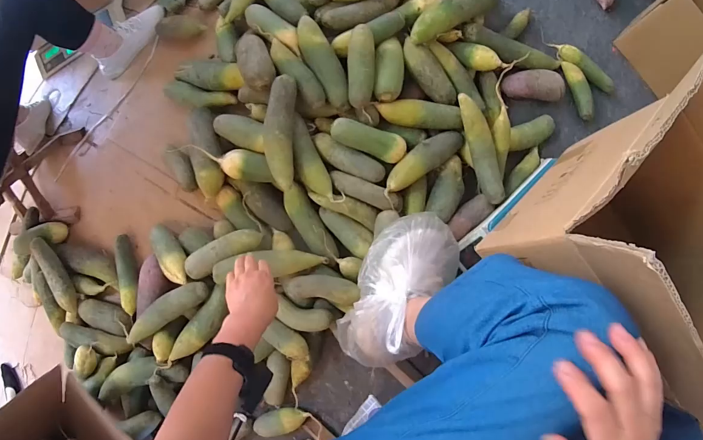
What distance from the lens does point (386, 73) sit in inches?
26.19

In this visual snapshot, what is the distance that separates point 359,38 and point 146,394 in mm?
893

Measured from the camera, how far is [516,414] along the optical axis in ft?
0.743

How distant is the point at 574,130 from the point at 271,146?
68.6 centimetres

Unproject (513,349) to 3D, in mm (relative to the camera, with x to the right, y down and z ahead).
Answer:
(125, 97, 257)

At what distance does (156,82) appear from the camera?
82.2cm

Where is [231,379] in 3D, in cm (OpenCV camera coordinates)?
(-13.3, 16.8, 36.4)

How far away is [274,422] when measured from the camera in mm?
684

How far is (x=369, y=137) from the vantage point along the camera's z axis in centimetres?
68.4

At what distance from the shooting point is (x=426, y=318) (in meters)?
0.436

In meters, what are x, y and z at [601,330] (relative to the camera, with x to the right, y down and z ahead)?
(0.179, 0.073, 0.215)

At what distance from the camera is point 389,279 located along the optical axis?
0.584 m

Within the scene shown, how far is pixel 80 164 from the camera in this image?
81.0 centimetres

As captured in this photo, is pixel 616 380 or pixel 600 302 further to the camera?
pixel 600 302

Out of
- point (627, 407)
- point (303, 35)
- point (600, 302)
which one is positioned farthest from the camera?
point (303, 35)

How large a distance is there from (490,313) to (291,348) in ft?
1.507

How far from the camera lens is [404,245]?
1.971ft

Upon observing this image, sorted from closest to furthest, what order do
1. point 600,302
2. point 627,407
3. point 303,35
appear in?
point 627,407 < point 600,302 < point 303,35

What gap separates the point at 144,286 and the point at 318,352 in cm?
39.9

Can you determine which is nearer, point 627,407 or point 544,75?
point 627,407

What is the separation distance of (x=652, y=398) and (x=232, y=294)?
50.3cm

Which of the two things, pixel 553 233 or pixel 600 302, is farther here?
pixel 553 233

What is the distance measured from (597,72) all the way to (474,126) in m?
0.436
